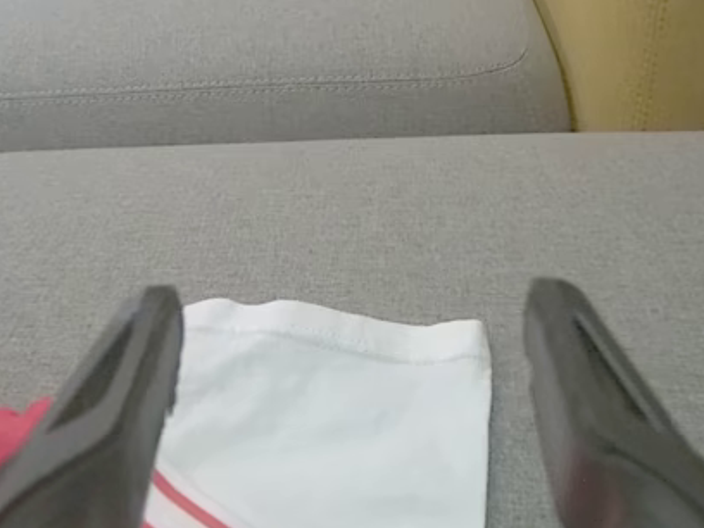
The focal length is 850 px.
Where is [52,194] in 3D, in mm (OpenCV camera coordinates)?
(-154, -36, 434)

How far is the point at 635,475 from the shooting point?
0.261 feet

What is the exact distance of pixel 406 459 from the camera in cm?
26.8

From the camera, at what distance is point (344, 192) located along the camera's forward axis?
413 mm

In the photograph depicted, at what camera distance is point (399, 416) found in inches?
11.08

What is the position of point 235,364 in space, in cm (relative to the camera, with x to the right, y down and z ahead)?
(-4.0, 3.4, 29.0)

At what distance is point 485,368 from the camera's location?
0.967 ft

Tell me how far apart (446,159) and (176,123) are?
0.871ft

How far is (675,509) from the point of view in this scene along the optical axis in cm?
7.6

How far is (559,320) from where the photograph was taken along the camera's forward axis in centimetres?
10.0

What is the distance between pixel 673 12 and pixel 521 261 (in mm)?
277

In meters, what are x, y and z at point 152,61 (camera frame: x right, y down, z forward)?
(-0.152, -0.154, 0.639)

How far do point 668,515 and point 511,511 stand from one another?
0.189 m

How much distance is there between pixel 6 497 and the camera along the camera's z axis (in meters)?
0.075

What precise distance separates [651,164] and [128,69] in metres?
0.395

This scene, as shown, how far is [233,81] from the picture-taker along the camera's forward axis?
626 mm

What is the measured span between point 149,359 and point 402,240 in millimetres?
281

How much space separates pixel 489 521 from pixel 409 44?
17.90 inches
